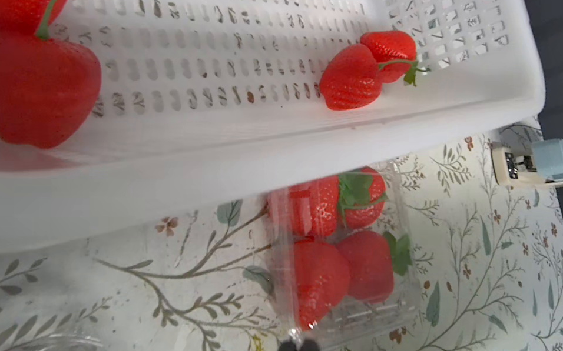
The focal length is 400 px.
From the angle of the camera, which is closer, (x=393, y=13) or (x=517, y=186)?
(x=393, y=13)

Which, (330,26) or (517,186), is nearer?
(330,26)

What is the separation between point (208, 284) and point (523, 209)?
39.4 centimetres

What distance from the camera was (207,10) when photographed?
9.07 inches

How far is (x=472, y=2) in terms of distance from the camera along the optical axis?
0.948ft

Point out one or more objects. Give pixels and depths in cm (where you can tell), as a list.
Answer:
- white perforated basket [159,176]: 9.6 cm
- clear container [341,261]

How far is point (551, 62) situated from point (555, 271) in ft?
1.006

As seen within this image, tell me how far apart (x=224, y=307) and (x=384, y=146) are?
119 millimetres

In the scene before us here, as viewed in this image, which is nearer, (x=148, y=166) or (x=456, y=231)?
(x=148, y=166)

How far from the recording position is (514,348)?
38.4 cm

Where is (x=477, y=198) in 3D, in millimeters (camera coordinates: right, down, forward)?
(196, 20, 391)

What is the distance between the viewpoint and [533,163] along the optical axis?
1.337 feet

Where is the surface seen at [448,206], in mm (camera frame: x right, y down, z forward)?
(152, 25, 358)

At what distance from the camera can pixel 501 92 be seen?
0.283 meters

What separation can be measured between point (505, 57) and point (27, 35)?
0.967 feet

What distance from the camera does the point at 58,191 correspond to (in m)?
0.082

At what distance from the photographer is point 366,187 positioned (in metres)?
0.238

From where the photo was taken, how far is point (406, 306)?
0.968ft
